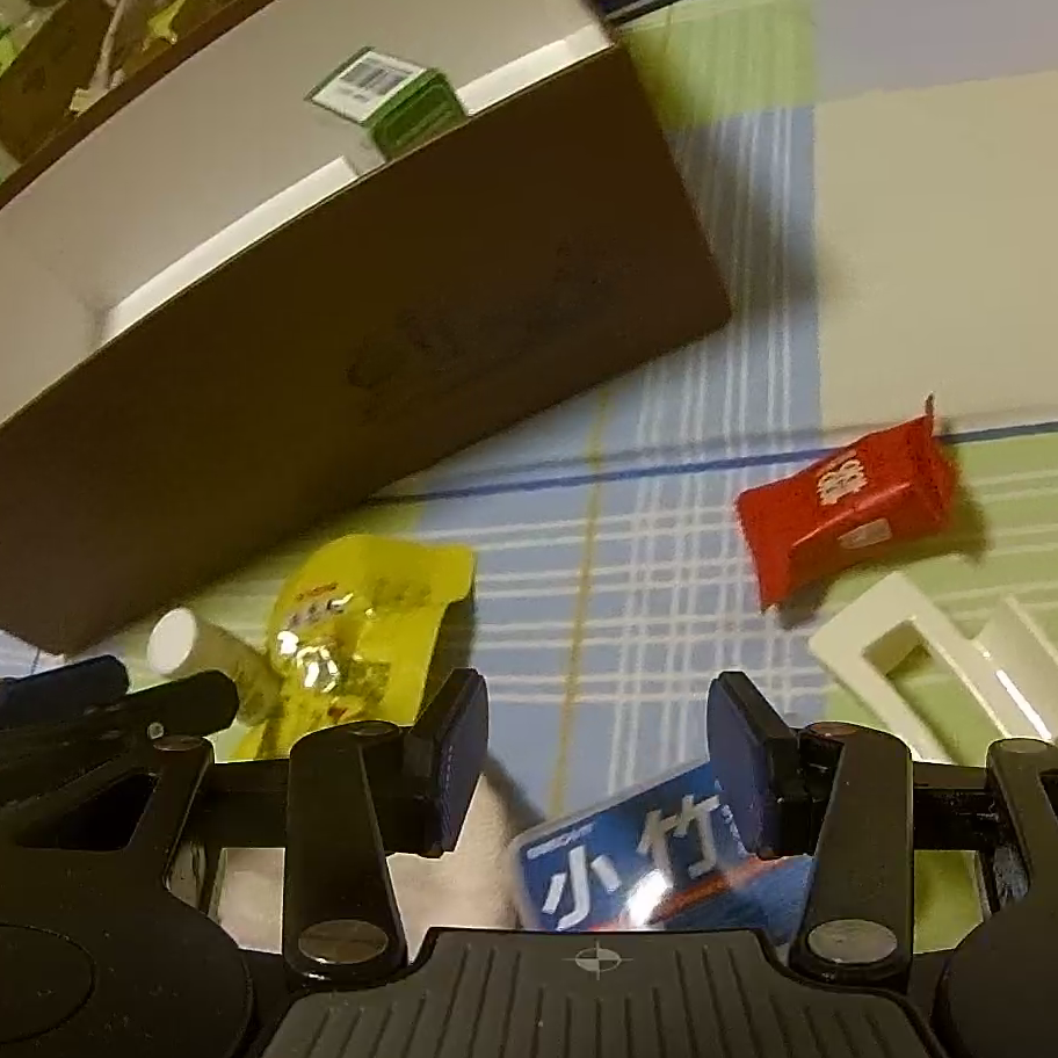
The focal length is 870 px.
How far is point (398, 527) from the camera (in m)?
0.314
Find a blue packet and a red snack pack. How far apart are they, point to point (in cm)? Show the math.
Blue packet: at (635, 866), depth ≈ 18.9 cm
Red snack pack: at (843, 506), depth ≈ 22.5 cm
Gap across the image ≈ 10.1 cm
Depth gap = 22.5 - 18.9 = 3.6 cm
Straight-line distance = √(gap across the image² + depth gap²) = √(10.1² + 3.6²) = 10.7 cm
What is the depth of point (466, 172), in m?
0.222
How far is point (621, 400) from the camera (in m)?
0.302
